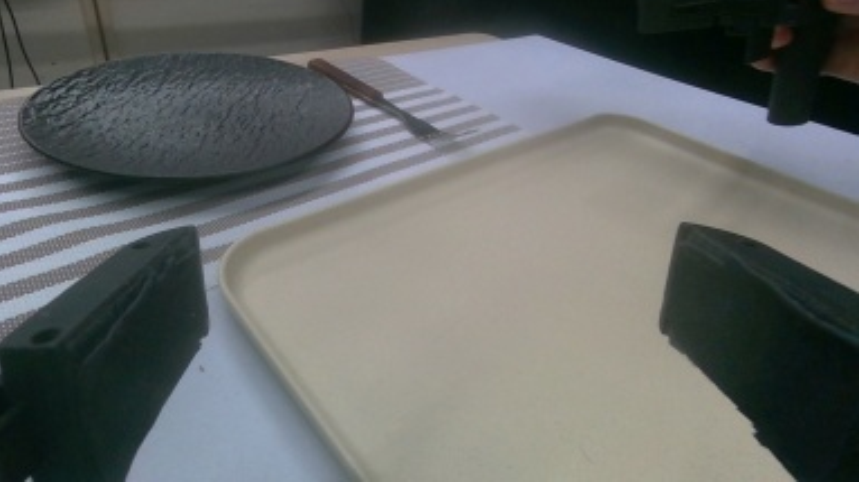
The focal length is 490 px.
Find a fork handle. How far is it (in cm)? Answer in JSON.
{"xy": [364, 93], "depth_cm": 43.1}
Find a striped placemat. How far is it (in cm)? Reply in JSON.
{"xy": [21, 218], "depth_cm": 24.5}
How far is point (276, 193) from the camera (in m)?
0.289
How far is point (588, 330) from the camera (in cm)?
22.1
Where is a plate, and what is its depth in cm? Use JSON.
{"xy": [189, 115], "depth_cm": 35.0}
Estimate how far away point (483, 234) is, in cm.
27.3
